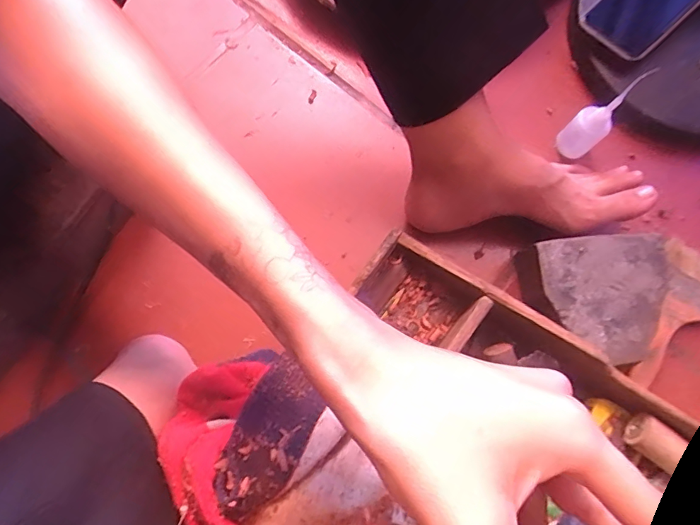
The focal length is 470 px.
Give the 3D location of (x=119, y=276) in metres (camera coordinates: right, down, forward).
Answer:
(-0.238, 0.014, 0.484)

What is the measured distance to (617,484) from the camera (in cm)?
16.7

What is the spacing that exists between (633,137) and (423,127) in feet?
0.873

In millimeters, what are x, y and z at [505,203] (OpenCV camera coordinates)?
(143, -54, 434)

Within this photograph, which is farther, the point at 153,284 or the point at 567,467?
the point at 153,284

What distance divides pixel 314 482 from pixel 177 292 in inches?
10.34

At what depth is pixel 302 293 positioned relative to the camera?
7.30 inches

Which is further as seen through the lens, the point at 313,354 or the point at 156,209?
the point at 156,209

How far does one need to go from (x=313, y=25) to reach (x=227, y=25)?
0.102m

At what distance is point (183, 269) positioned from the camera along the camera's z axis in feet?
1.551

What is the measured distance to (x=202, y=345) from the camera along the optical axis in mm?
474

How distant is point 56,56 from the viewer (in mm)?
197

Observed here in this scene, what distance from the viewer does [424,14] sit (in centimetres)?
42.9

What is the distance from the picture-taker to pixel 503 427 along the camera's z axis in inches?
6.71

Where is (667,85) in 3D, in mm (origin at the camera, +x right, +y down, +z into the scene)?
(327, -182, 485)

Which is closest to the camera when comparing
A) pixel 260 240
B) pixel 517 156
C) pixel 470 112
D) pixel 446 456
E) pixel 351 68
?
pixel 446 456

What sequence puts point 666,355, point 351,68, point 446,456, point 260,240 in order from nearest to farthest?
point 446,456, point 260,240, point 666,355, point 351,68

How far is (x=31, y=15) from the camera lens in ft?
0.635

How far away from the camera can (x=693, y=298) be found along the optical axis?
1.518ft

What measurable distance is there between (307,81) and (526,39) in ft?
0.806

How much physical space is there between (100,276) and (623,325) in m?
0.506

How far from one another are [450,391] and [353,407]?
1.48 inches
